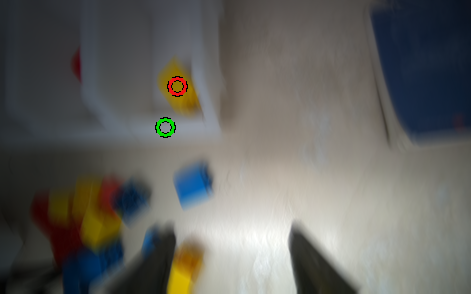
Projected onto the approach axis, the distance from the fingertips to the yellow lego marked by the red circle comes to 0.13 m.
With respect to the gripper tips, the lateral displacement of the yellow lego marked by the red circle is 0.06 m left.
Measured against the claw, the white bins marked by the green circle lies left.
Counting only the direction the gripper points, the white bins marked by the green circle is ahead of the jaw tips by 0.11 m.
